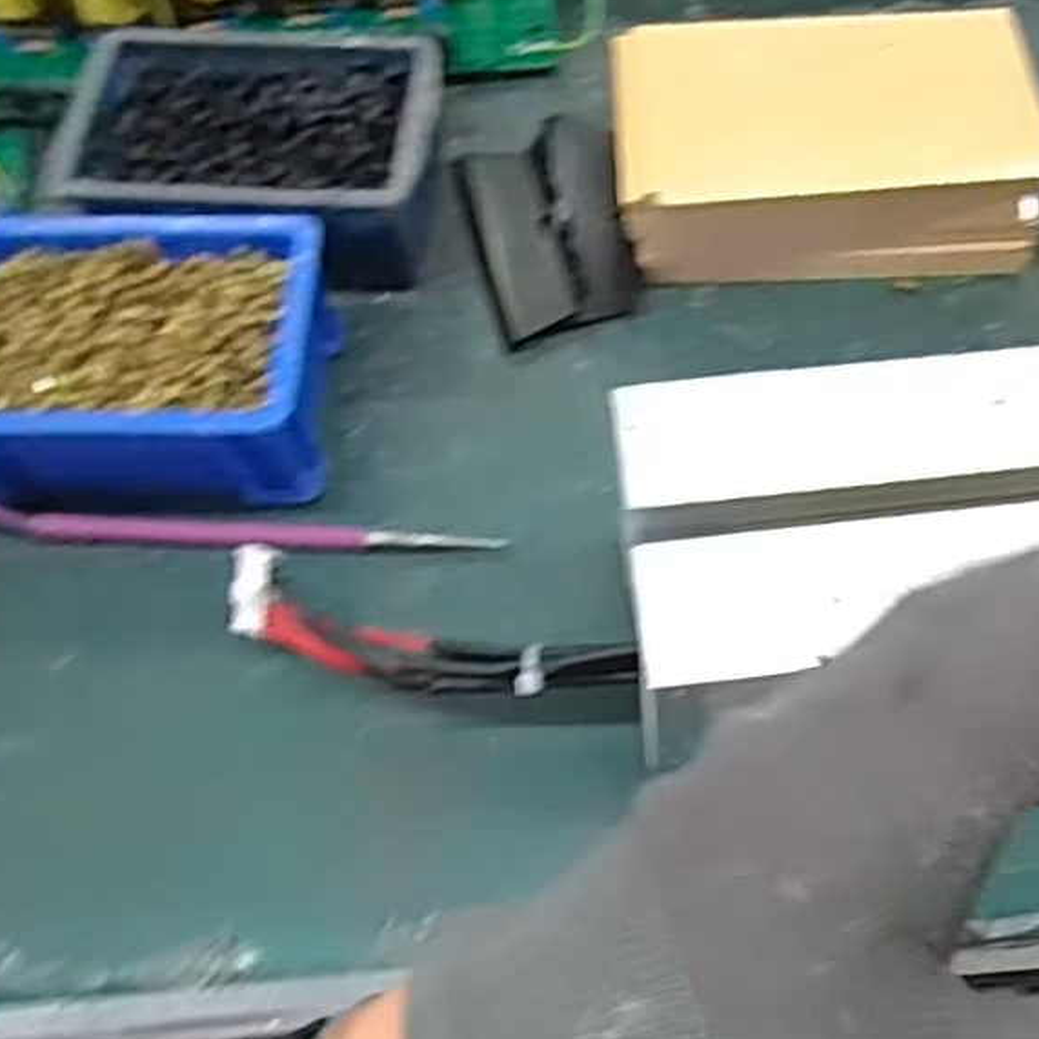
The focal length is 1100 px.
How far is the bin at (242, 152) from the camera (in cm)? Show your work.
Opposite edges: (56, 127), (435, 175)
Real size ≈ 16.0 cm
Apparent size = sqrt((435 - 56)^2 + (175 - 127)^2) = 382 px
Distance = focal length * real size / apparent size = 1100 * 16.0 / 382 = 46.1 cm
